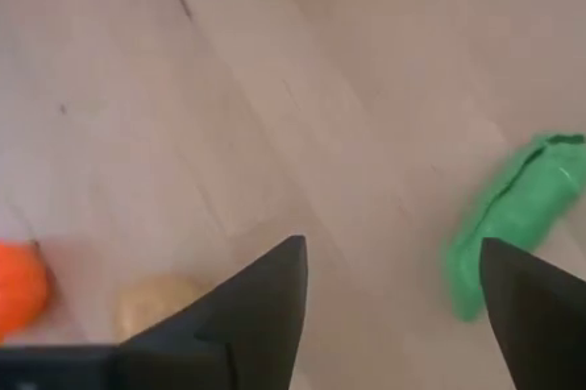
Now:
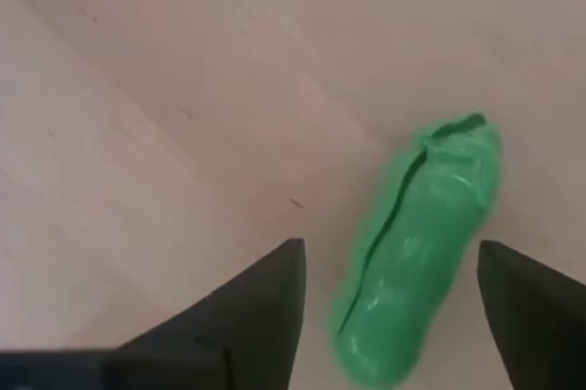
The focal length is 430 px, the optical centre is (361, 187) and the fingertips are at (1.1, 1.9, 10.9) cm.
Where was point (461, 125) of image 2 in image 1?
[568, 139]
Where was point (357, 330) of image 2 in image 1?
[469, 252]
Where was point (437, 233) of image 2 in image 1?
[540, 203]
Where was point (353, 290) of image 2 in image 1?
[472, 228]
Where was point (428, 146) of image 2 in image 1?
[545, 145]
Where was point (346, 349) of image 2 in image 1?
[457, 265]
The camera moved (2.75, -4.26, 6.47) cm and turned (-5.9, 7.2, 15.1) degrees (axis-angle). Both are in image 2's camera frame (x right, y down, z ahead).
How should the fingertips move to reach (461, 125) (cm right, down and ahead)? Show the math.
In image 1: (568, 139)
Lens distortion: small
Without the rotation = (568, 139) rotated by (5.9, -7.2, -15.1) degrees = (485, 53)
Shift in y = 53 − 125 = -72 px
Pixels from centre = 53 − 187 = -134 px
Depth = (focal length × move down − pixels from centre × move ahead) ÷ shift = (430 × (-4.26) − (-134) × 6.47) ÷ (-72) = (-1831.8 − (-866.98)) ÷ (-72) = -964.82 ÷ (-72) = 13.4 cm
Right of the camera = (x − centre x) × depth ÷ focal length = (461 − 361) × 13.4 ÷ 430 = 3.1 cm
Down from the camera = (y − centre y) × depth ÷ focal length = (125 − 187) × 13.4 ÷ 430 = -1.9 cm
From the fingertips = (right, down, depth) − fingertips = (3.1, -1.9, 13.4) − (1.1, 1.9, 10.9) = (2.0, -3.8, 2.5) cm
Between the fingers? no
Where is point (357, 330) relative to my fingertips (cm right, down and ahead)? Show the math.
In image 1: (469, 252)
Lens distortion: small
Without the rotation = (469, 252) rotated by (5.9, -7.2, -15.1) degrees = (420, 184)
Shift in y = 184 − 330 = -146 px
Pixels from centre = 184 − 187 = -3 px
Depth = (focal length × move down − pixels from centre × move ahead) ÷ shift = (430 × (-4.26) − (-3) × 6.47) ÷ (-146) = (-1831.8 − (-19.41)) ÷ (-146) = -1812.39 ÷ (-146) = 12.4 cm
Right of the camera = (x − centre x) × depth ÷ focal length = (357 − 361) × 12.4 ÷ 430 = -0.1 cm
Down from the camera = (y − centre y) × depth ÷ focal length = (330 − 187) × 12.4 ÷ 430 = 4.1 cm
From the fingertips = (right, down, depth) − fingertips = (-0.1, 4.1, 12.4) − (1.1, 1.9, 10.9) = (-1.2, 2.2, 1.5) cm
Between the fingers? no
